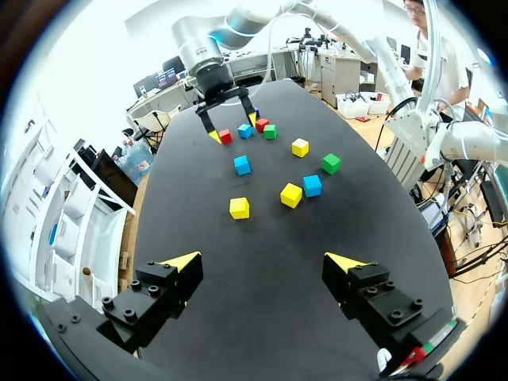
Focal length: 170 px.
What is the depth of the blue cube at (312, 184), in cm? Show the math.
Physical span ≈ 3.9 cm
Edge pixels: (311, 176), (314, 196)
Span in the image = √((314 − 311)² + (196 − 176)²) = 20 px
Distance = focal length × physical span / span in the image = 170 × 3.9 / 20 = 33.1 cm
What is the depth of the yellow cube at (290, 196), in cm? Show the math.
Physical span ≈ 3.9 cm
Edge pixels: (286, 204), (296, 186)
Span in the image = √((296 − 286)² + (204 − 186)²) = 21 px
Distance = focal length × physical span / span in the image = 170 × 3.9 / 21 = 31.6 cm
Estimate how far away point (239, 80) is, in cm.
246.9
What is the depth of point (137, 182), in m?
1.732
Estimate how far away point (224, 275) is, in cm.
26.6
